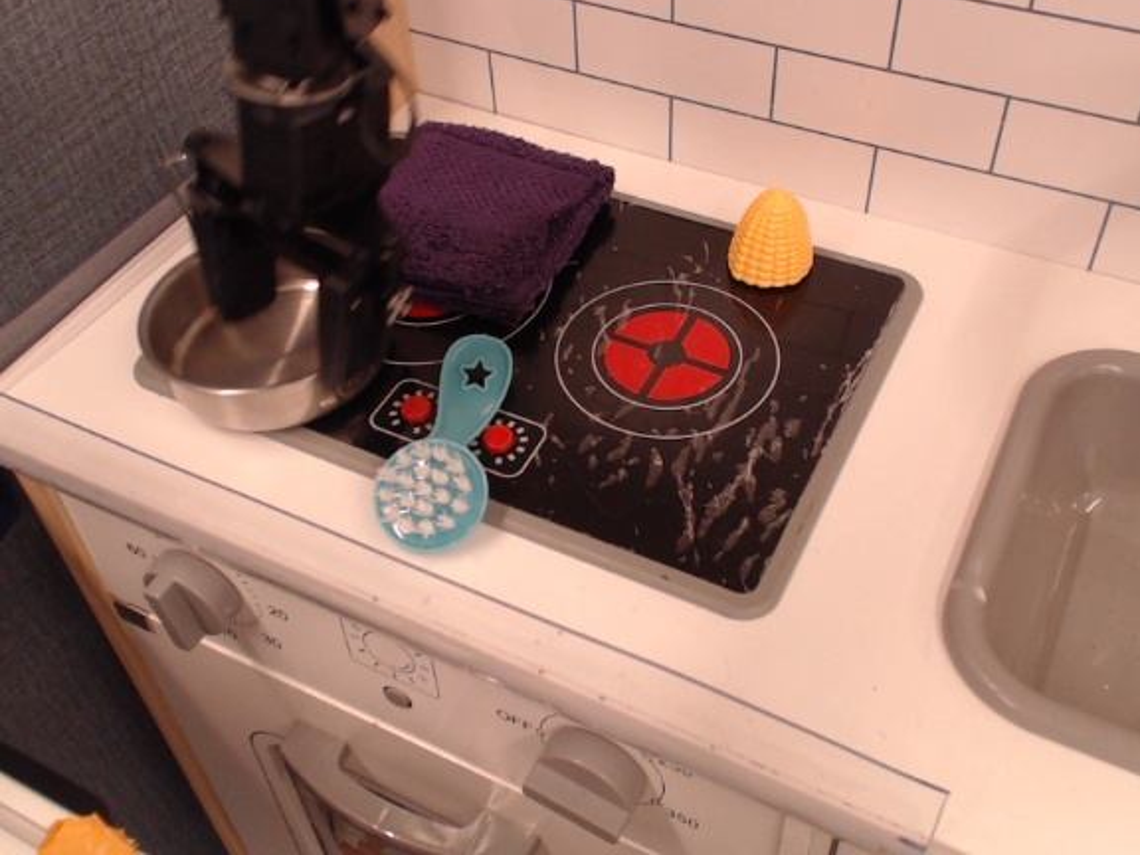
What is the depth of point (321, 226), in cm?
40.2
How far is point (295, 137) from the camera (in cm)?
38.8
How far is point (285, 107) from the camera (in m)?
0.378
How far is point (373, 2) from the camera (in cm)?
39.0
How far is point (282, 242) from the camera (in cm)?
42.7
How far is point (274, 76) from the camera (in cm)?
38.1
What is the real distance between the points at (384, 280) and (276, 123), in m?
0.061
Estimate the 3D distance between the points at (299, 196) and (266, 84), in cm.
4.0
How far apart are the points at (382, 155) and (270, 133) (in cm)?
4.5
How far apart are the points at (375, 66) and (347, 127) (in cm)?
2.2
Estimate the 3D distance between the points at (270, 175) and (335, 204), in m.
0.023
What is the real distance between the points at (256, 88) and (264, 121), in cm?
1.8
